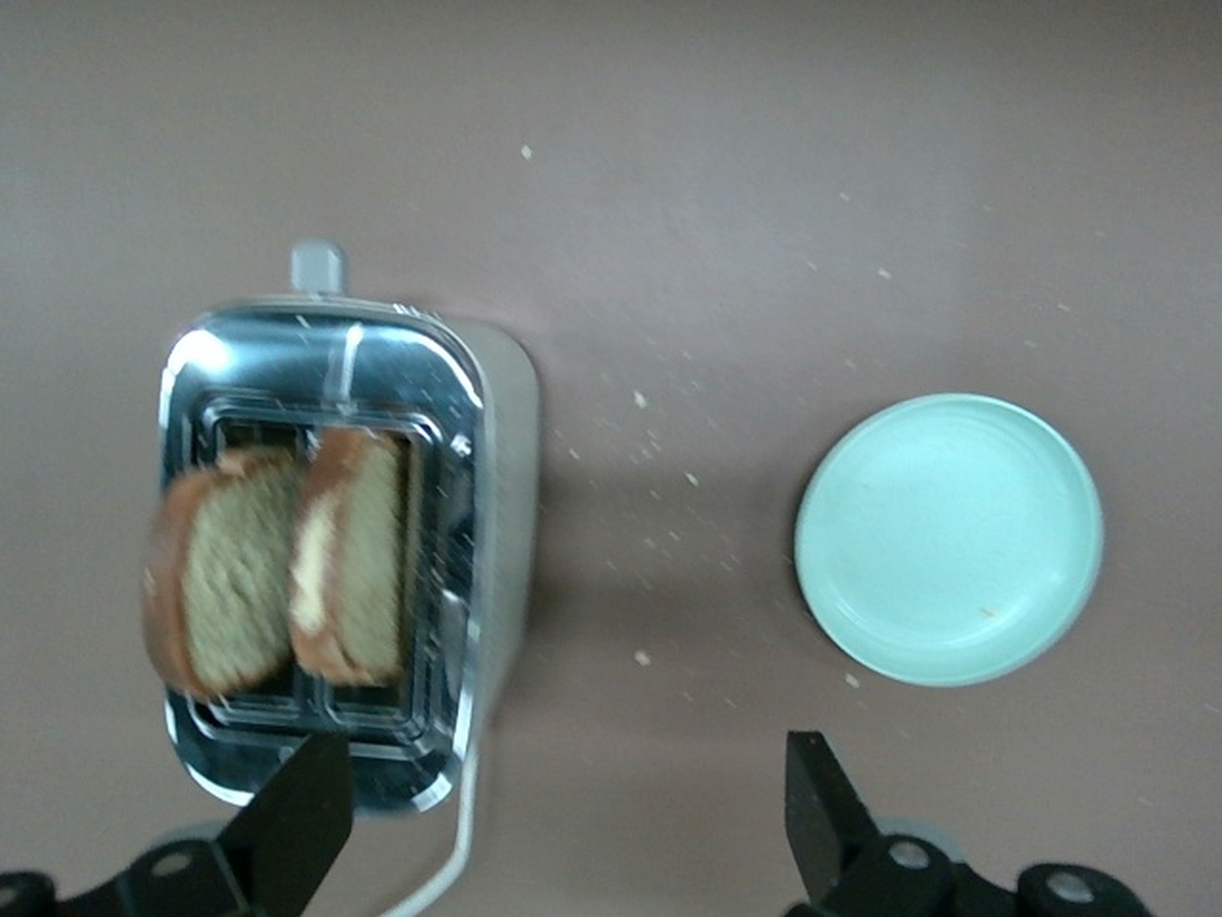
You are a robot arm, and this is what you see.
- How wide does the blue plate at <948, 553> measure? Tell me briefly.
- Looks like 0.199 meters.
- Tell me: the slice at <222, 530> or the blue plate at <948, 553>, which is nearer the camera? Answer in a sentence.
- The slice is closer.
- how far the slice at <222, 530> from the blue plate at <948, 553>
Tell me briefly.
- Approximately 0.442 meters.
